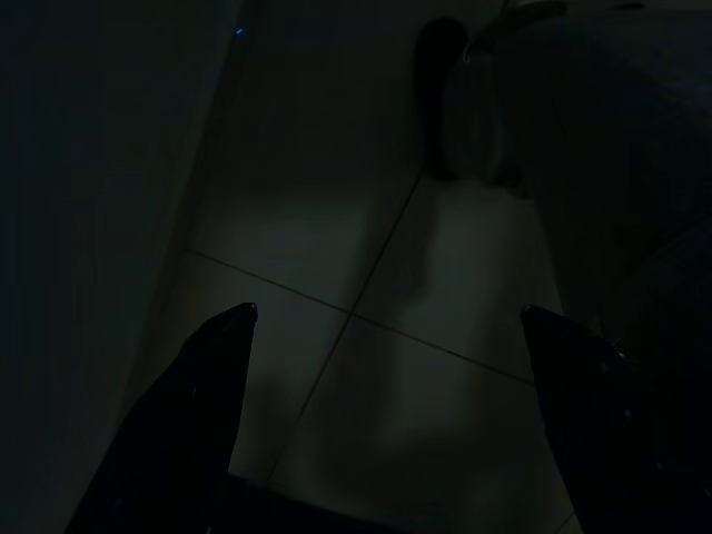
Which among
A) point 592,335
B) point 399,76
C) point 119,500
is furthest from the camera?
point 399,76

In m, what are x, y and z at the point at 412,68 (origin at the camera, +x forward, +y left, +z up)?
(0.493, -0.062, 0.221)

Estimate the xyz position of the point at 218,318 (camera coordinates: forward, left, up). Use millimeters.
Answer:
(97, 30, -11)

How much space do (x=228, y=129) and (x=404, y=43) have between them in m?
0.215

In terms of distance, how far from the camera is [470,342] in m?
0.621

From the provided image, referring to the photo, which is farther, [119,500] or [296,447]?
[296,447]

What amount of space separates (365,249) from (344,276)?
45mm

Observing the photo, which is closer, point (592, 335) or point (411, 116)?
point (592, 335)

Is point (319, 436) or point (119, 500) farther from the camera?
point (319, 436)

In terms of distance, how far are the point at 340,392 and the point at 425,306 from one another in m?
0.174

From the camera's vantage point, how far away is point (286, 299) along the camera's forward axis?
0.584 m

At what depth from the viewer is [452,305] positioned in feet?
1.972

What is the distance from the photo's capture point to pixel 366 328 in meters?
0.607

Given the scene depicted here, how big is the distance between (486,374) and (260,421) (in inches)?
13.13

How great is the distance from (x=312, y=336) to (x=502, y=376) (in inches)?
11.06

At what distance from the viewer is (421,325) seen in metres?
0.610

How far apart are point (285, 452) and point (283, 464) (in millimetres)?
24

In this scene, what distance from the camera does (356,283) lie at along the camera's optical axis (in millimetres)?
584

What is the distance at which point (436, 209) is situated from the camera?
21.80 inches

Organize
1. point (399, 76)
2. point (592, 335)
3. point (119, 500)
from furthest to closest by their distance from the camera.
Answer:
1. point (399, 76)
2. point (592, 335)
3. point (119, 500)

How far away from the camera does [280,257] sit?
566 millimetres

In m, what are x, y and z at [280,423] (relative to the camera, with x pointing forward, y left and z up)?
(0.650, 0.110, -0.228)

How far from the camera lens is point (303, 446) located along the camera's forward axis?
667 mm
